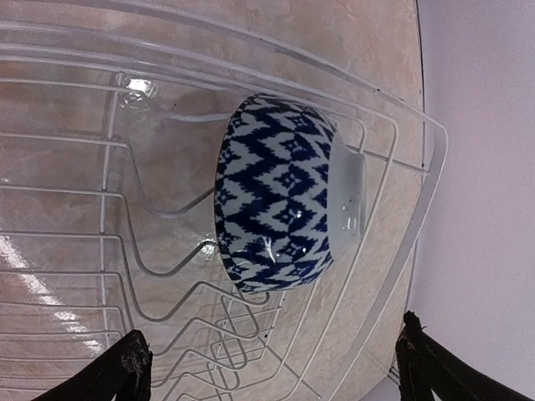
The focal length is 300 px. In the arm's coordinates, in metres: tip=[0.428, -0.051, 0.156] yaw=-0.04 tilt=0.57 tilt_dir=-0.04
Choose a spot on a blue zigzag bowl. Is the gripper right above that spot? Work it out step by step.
Blue zigzag bowl: pixel (290, 196)
Spot straight below the gripper: (160, 197)
Offset right in the image ≈ 0.033 m
Offset up in the image ≈ 0.035 m
Image right, in the arm's axes = (cos(yaw), sin(yaw)) = (cos(-0.04), sin(-0.04)) = (0.999, -0.040)
Image up, in the arm's axes = (-sin(yaw), cos(yaw)) = (0.040, 0.999)
Move = offset right × image right + offset up × image up = 0.033 × (0.999, -0.040) + 0.035 × (0.040, 0.999) = (0.034, 0.034) m
Goal = tip + move = (0.428, -0.051) + (0.034, 0.034) = (0.462, -0.017) m
Length of the move = √(0.034² + 0.034²) = 0.048 m
Lined up (within 0.02 m)? 0.048 ≥ 0.02, so no
